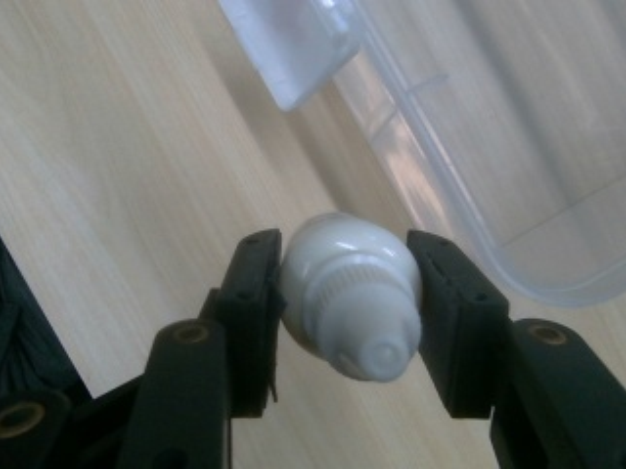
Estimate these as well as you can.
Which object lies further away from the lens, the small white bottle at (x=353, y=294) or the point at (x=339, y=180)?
The point at (x=339, y=180) sits farther back.
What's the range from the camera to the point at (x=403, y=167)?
I'd say 10.0 inches.
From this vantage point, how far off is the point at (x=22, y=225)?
It's roughly 9.6 inches from the lens.
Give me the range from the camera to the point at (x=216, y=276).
Roughly 9.9 inches.
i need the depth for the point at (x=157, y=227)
About 9.8 inches from the camera.
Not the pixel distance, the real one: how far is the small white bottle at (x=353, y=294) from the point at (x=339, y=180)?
Somewhere around 7.2 inches.
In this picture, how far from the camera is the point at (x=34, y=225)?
Around 9.6 inches.
